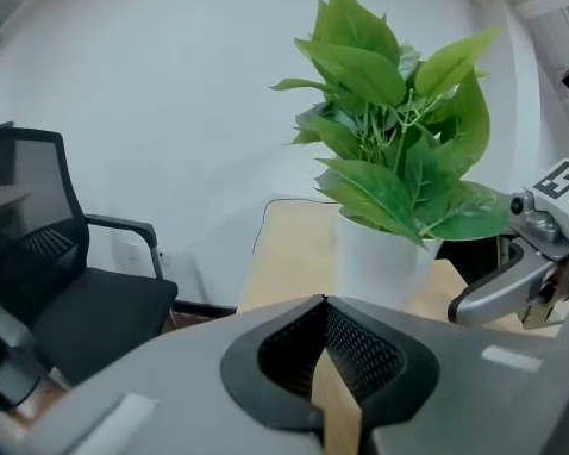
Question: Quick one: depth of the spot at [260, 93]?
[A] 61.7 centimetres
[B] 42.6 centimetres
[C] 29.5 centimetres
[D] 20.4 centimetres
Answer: A

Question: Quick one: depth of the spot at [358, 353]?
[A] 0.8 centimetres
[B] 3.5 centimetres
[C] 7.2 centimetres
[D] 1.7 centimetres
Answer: C

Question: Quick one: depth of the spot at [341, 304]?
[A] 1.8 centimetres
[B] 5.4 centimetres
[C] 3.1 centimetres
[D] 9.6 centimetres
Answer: D

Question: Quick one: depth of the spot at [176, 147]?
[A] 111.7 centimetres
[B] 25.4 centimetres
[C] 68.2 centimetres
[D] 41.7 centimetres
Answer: C

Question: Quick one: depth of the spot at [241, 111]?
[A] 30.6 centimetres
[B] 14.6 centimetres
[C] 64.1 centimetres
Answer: C

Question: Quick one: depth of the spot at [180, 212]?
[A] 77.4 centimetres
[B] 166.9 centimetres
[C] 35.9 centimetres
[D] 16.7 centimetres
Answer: A

